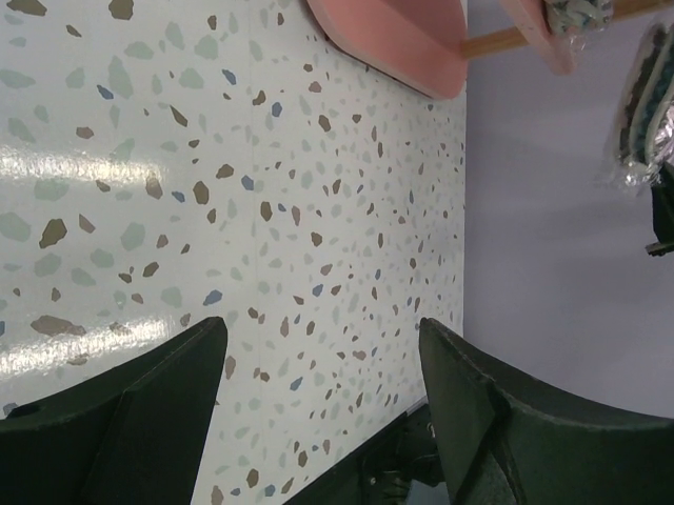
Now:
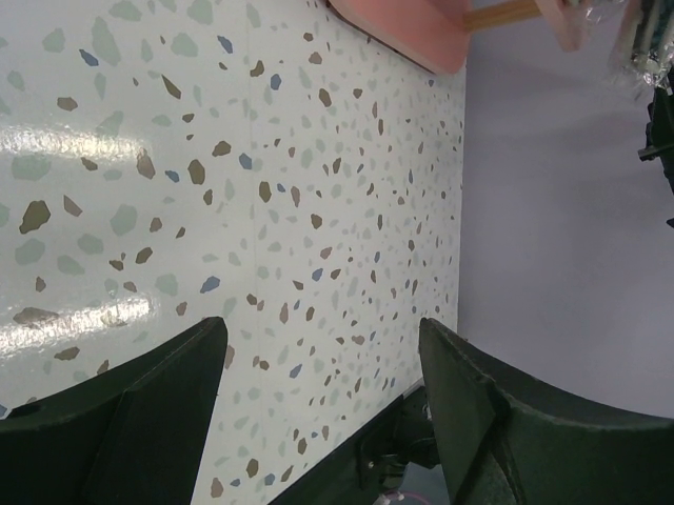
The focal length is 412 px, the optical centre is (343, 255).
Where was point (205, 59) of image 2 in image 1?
[211, 90]
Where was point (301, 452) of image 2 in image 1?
[302, 465]
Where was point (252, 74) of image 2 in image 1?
[254, 102]
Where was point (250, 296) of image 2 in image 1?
[251, 309]
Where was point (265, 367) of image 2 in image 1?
[266, 379]
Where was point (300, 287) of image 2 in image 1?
[301, 302]
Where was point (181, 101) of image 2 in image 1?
[188, 128]
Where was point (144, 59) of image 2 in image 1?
[155, 92]
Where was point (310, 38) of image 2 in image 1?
[309, 69]
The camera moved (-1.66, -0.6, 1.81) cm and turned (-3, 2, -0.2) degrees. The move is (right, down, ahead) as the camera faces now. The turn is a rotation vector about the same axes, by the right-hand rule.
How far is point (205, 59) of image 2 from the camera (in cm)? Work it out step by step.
Same point in image 1: (211, 90)
Lens distortion: small
With the camera's turn undone = (211, 90) rotated by (3, -2, 0.2) degrees = (192, 62)
Shift in x = 192 − 205 = -13 px
Pixels from centre = 192 − 343 = -151 px
Depth = (focal length × move right − pixels from centre × move ahead) / shift = (412 × (-1.66) − (-151) × 1.81) / (-13) = (-683.92 − (-273.31)) / (-13) = -410.61 / (-13) = 31.6 cm
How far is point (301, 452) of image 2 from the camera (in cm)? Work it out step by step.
Same point in image 1: (302, 465)
Lens distortion: small
With the camera's turn undone = (302, 465) rotated by (3, -2, 0.2) degrees = (288, 439)
Shift in x = 288 − 301 = -13 px
Pixels from centre = 288 − 343 = -55 px
Depth = (focal length × move right − pixels from centre × move ahead) / shift = (412 × (-1.66) − (-55) × 1.81) / (-13) = (-683.92 − (-99.55)) / (-13) = -584.37 / (-13) = 45.0 cm
